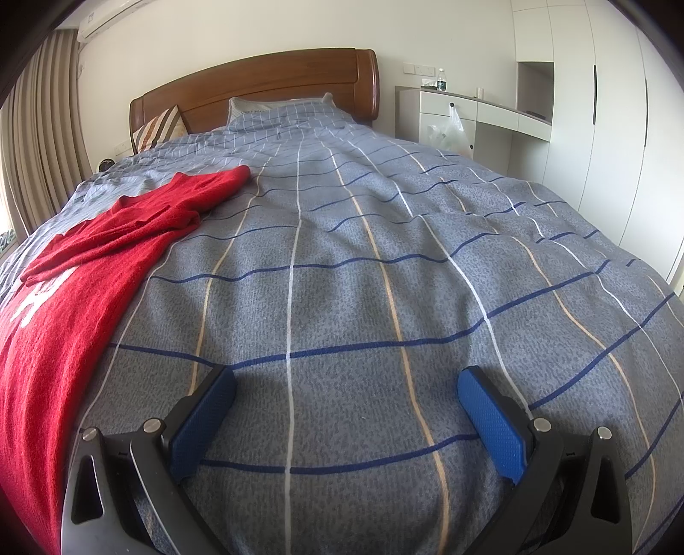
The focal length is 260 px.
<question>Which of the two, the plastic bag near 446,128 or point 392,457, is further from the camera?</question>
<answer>Farther: the plastic bag near 446,128</answer>
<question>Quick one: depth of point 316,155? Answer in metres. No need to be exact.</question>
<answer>0.36 m, roughly.</answer>
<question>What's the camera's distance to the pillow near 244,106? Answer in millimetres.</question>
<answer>Maybe 1179 mm.</answer>
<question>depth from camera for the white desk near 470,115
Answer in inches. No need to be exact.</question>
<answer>48 in from the camera.</answer>
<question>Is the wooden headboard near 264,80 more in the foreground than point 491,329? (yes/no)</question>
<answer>No.</answer>
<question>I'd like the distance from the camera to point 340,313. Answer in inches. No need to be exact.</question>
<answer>4 in.</answer>
